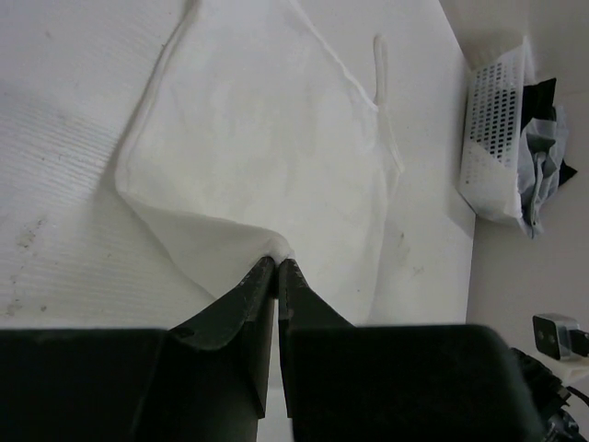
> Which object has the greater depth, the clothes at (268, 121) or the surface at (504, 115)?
surface at (504, 115)
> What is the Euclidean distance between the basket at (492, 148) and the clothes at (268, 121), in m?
0.535
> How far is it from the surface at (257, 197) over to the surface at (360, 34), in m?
0.258
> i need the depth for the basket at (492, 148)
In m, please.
0.662
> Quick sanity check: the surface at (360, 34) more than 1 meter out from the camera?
No.
